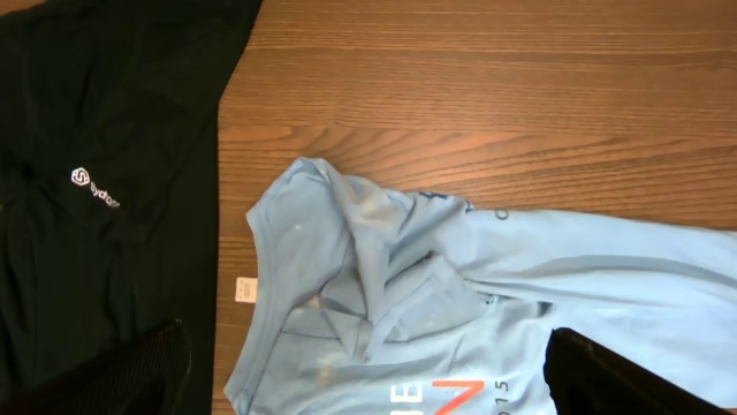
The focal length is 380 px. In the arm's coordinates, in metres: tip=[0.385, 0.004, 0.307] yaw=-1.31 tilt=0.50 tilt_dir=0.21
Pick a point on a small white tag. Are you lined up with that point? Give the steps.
Small white tag: at (245, 289)
Spot straight below the gripper: (360, 253)
Gap right in the image: about -0.124 m
Gap up in the image: about -0.041 m
Image right, in the arm's axes = (cos(yaw), sin(yaw)) = (cos(-1.31), sin(-1.31)) = (0.258, -0.966)
Image up, in the arm's axes = (-sin(yaw), cos(yaw)) = (0.966, 0.258)
Move = gap right * image right + gap up * image up = -0.124 * (0.258, -0.966) + (-0.041) * (0.966, 0.258) = (-0.072, 0.109) m
Target = tip + move = (0.385, 0.004) + (-0.072, 0.109) = (0.313, 0.113) m
Length of the move = sqrt((-0.072)^2 + 0.109^2) = 0.131 m
Lined up (within 0.02 m)? 0.131 >= 0.02, so no
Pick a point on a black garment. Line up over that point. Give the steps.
Black garment: at (104, 173)
Spot straight below the gripper: (360, 253)
Gap right in the image: about -0.270 m
Gap up in the image: about 0.080 m
Image right, in the arm's axes = (cos(yaw), sin(yaw)) = (cos(-1.31), sin(-1.31)) = (0.258, -0.966)
Image up, in the arm's axes = (-sin(yaw), cos(yaw)) = (0.966, 0.258)
Move = gap right * image right + gap up * image up = -0.270 * (0.258, -0.966) + 0.080 * (0.966, 0.258) = (0.008, 0.281) m
Target = tip + move = (0.385, 0.004) + (0.008, 0.281) = (0.393, 0.285) m
Length of the move = sqrt(0.008^2 + 0.281^2) = 0.281 m
Lined up before moving (within 0.02 m)? 0.281 >= 0.02, so no
